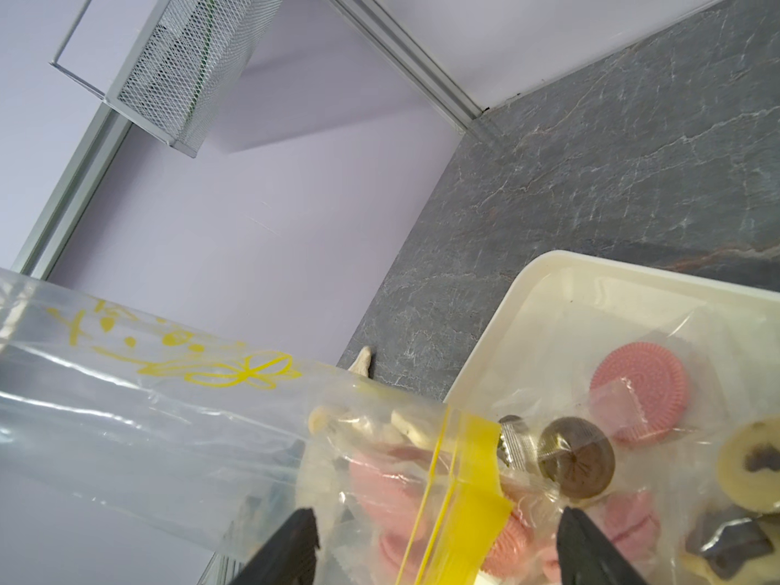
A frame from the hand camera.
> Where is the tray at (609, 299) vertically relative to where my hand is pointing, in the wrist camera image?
Up by 0.7 cm
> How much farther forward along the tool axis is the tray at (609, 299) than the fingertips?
~12.5 cm
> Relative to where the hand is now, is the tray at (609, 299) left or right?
Right
